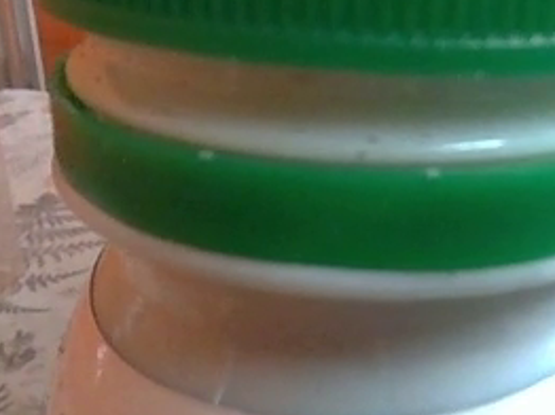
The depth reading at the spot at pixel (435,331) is 0.048 m.
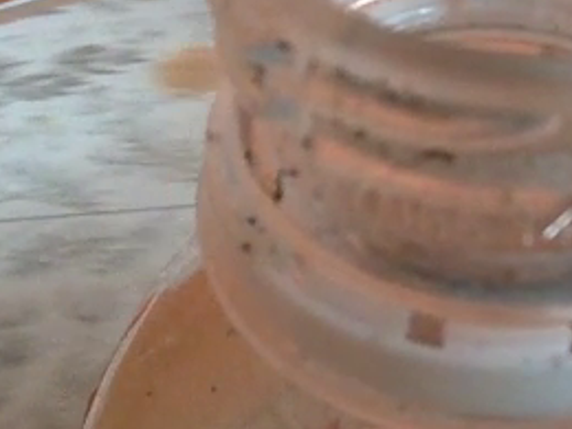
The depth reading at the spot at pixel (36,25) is 0.354 m.
